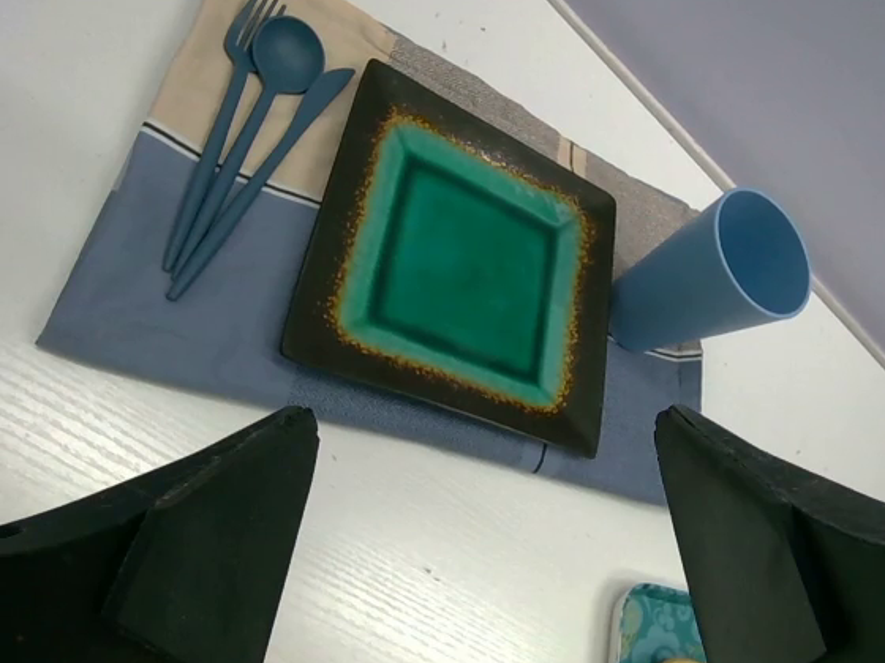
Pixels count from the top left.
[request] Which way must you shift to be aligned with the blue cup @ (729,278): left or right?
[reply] For the blue cup @ (729,278), it's right.
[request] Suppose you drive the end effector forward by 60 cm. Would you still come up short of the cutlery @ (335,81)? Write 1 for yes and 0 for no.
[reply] 0
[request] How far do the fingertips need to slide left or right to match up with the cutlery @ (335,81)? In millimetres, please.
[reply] About 98 mm to the left.
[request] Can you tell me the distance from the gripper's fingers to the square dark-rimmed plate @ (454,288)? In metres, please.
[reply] Approximately 0.239 m.
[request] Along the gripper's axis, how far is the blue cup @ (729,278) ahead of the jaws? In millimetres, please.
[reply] Approx. 175 mm.
